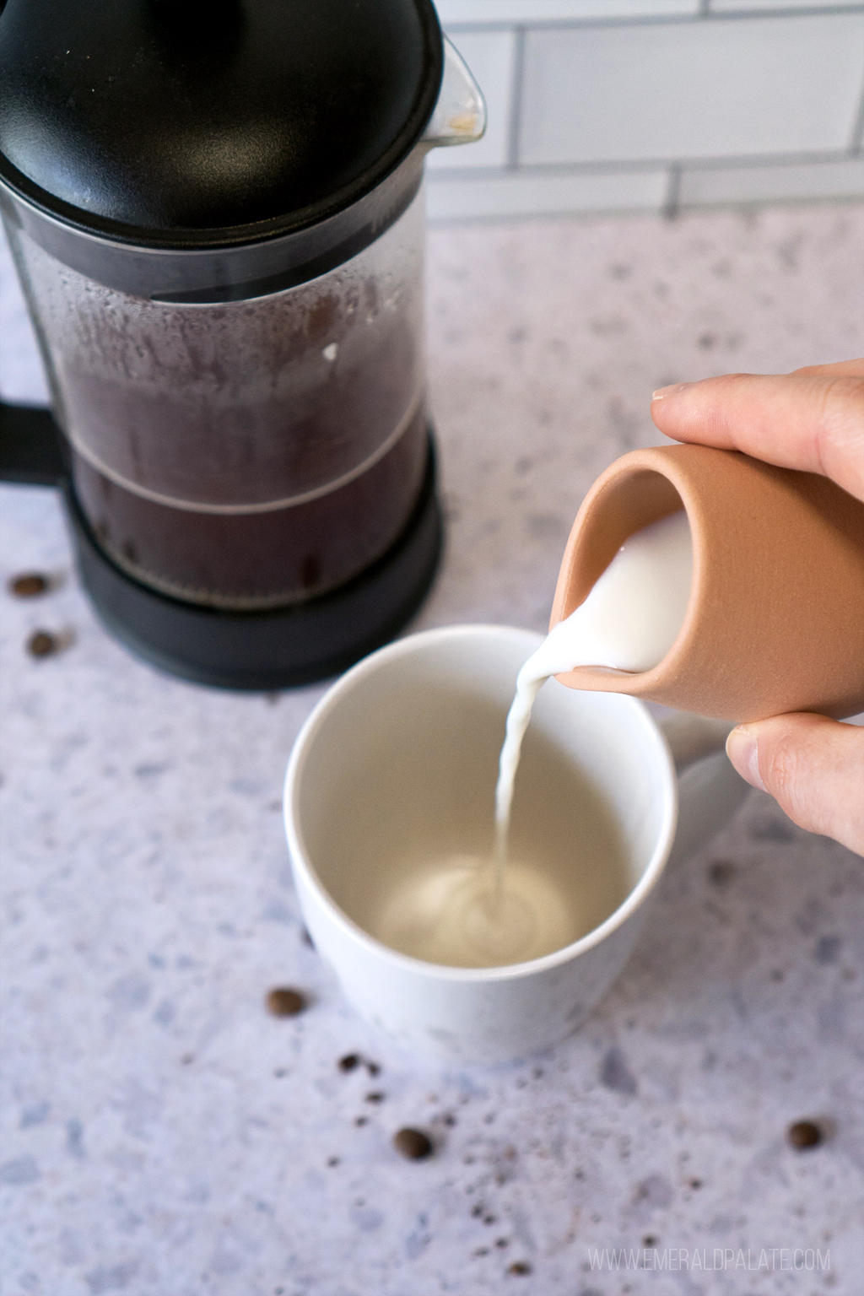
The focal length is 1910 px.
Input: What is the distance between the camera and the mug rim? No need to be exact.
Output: Approximately 16 inches.
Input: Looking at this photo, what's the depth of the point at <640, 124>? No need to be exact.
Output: Approximately 23 inches.
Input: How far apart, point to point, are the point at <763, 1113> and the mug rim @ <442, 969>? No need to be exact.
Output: Approximately 4 inches.
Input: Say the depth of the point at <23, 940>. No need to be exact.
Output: Approximately 19 inches.
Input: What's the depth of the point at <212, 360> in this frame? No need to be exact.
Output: Approximately 17 inches.
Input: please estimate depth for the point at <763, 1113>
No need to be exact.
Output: Approximately 18 inches.
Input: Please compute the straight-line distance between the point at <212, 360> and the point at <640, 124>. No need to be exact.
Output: Approximately 8 inches.
